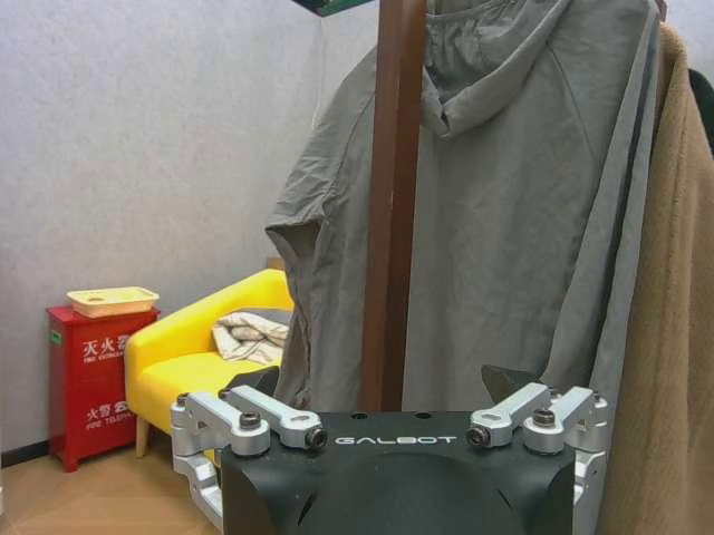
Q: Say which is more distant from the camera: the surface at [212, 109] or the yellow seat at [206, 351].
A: Looks like the surface at [212, 109].
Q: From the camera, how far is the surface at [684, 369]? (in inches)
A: 15.3 inches.
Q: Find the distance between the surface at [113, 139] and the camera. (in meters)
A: About 1.797 meters from the camera.
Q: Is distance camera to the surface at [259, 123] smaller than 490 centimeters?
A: yes
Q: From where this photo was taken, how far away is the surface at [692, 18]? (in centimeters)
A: 149.6 centimeters, roughly.
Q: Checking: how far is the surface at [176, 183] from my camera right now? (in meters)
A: Approximately 2.030 meters.
